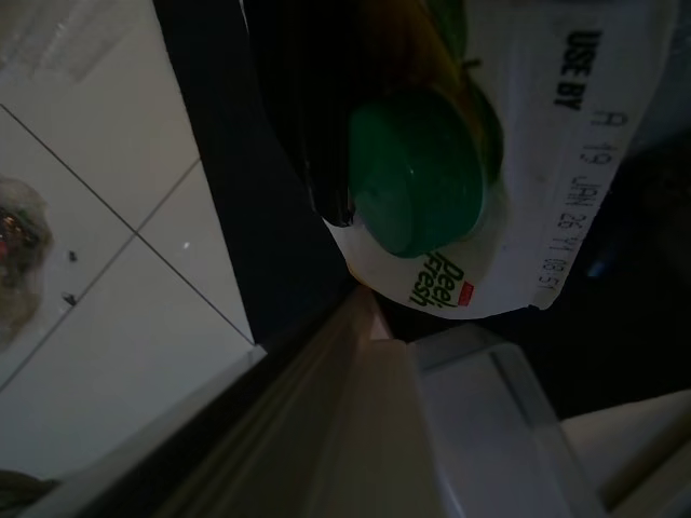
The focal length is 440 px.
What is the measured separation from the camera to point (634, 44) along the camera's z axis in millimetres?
111

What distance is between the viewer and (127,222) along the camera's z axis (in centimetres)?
79.5

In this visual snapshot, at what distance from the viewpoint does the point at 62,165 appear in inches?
30.68

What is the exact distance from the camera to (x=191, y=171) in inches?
29.72

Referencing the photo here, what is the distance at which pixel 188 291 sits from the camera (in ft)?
2.63

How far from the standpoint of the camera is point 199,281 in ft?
2.61

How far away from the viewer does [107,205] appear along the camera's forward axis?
0.79 metres

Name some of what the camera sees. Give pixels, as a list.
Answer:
- green cap [416,174]
- white juice carton [572,162]
